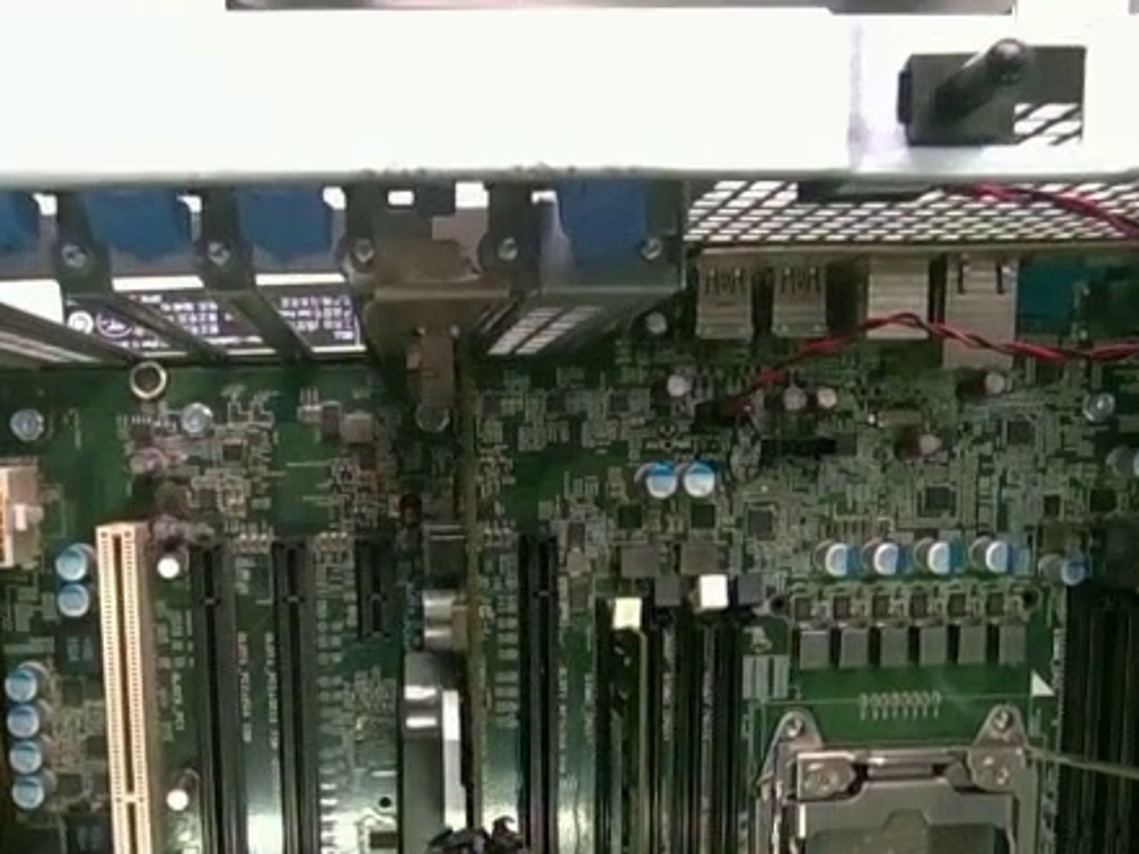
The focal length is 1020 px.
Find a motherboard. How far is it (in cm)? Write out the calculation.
Location: (695, 630)
Edge pixels: (3, 620), (1069, 668)
Size in pixels = √((1069 − 3)² + (668 − 620)²) = 1067 px
Real size ≈ 27.6 cm
Depth = focal length × real size ÷ size in pixels = 1020 × 27.6 ÷ 1067 = 26.4 cm
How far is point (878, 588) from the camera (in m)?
0.262
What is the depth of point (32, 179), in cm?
10.3
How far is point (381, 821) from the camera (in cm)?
26.4
